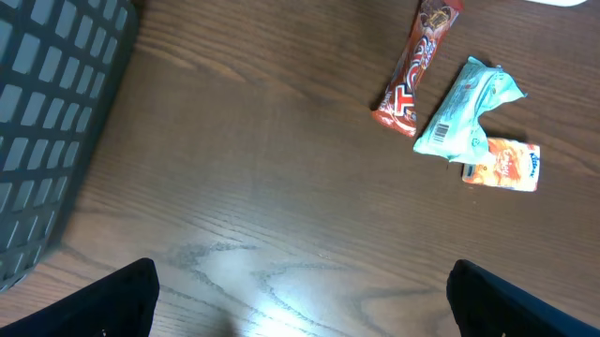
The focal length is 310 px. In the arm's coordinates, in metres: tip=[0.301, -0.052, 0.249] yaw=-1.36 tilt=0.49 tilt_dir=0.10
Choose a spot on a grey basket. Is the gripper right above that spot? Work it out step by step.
Grey basket: at (67, 37)
Where the gripper would land: (288, 203)
Error right in the image ≈ -0.177 m
Error up in the image ≈ 0.139 m
Image right, in the arm's axes = (cos(yaw), sin(yaw)) = (cos(-1.36), sin(-1.36)) = (0.209, -0.978)
Image up, in the arm's axes = (-sin(yaw), cos(yaw)) = (0.978, 0.209)
Move = error right × image right + error up × image up = -0.177 × (0.209, -0.978) + 0.139 × (0.978, 0.209) = (0.099, 0.202) m
New position = tip + move = (0.301, -0.052) + (0.099, 0.202) = (0.400, 0.150) m
Length of the move = √(0.099² + 0.202²) = 0.225 m
Lined up (within 0.02 m)? 0.225 ≥ 0.02, so no
